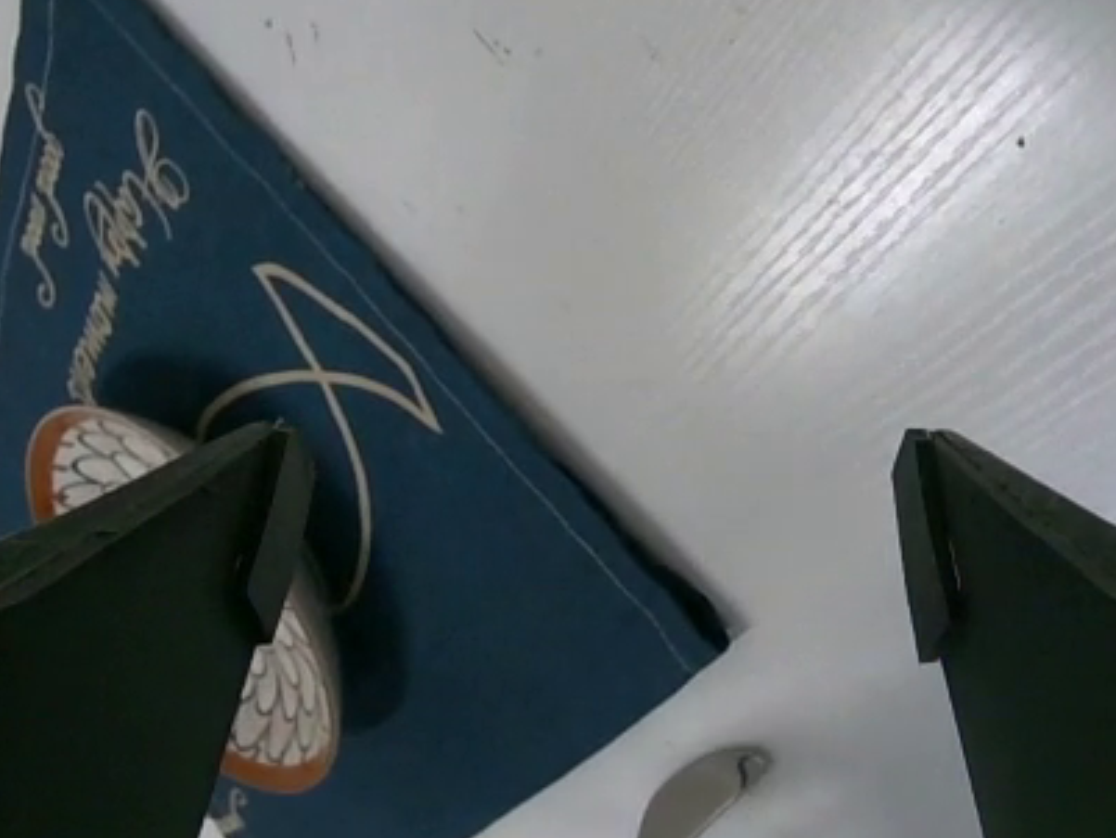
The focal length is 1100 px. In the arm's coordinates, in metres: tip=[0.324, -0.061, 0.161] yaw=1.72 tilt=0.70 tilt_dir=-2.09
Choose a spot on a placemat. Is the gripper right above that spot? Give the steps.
Placemat: at (477, 541)
Where the gripper would land: (960, 160)
Gap right in the image ≈ -0.159 m
Gap up in the image ≈ -0.178 m
Image right, in the arm's axes = (cos(yaw), sin(yaw)) = (cos(1.72), sin(1.72)) = (-0.149, 0.989)
Image up, in the arm's axes = (-sin(yaw), cos(yaw)) = (-0.989, -0.149)
Move = gap right * image right + gap up * image up = -0.159 * (-0.149, 0.989) + (-0.178) * (-0.989, -0.149) = (0.200, -0.131) m
Goal = tip + move = (0.324, -0.061) + (0.200, -0.131) = (0.524, -0.192) m
Length of the move = sqrt(0.200^2 + (-0.131)^2) = 0.239 m
Lined up (within 0.02 m)? 0.239 >= 0.02, so no
